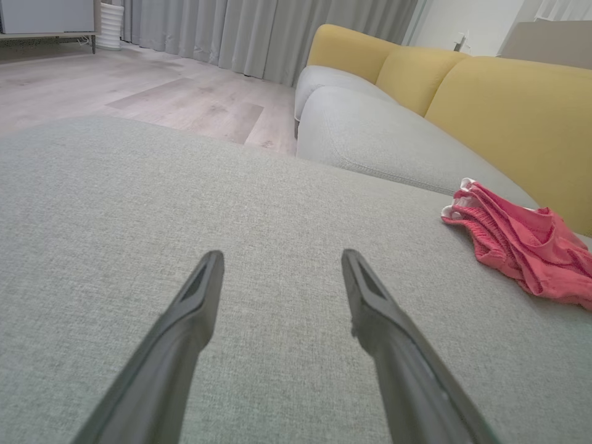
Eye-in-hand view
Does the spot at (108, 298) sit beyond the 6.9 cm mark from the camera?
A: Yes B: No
A

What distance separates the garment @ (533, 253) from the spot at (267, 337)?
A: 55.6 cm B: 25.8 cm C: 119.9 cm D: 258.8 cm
B

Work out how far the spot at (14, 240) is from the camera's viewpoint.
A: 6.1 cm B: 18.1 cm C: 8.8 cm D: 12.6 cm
B

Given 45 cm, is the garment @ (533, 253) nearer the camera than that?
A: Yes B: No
A

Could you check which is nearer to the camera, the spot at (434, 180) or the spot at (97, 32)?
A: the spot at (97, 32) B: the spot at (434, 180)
B

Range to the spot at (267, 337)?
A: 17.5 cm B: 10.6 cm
A

